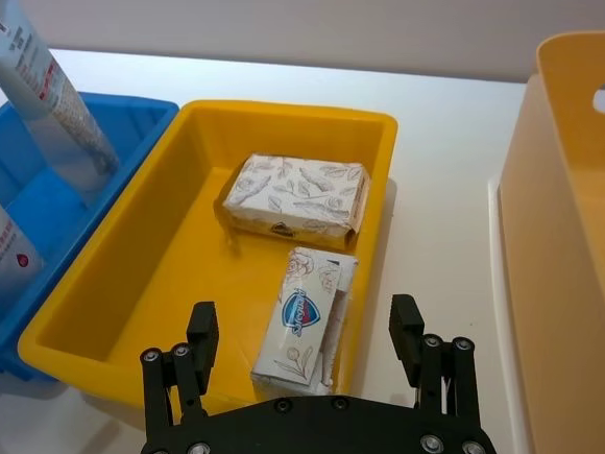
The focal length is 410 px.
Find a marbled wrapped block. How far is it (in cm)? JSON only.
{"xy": [296, 197], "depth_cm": 30.8}
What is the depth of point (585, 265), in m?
0.171
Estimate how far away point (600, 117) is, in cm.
31.0
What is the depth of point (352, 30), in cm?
45.5
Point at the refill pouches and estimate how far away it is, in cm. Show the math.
Location: (45, 95)
Edge pixels: (18, 114), (69, 80)
Size in pixels = √((69 − 18)² + (114 − 80)²) = 61 px
Real size ≈ 4.3 cm
Depth = focal length × real size / size in pixels = 410 × 4.3 / 61 = 28.9 cm
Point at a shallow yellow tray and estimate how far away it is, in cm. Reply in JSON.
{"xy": [286, 111], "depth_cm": 32.3}
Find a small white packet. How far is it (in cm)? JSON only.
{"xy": [305, 318], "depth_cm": 16.6}
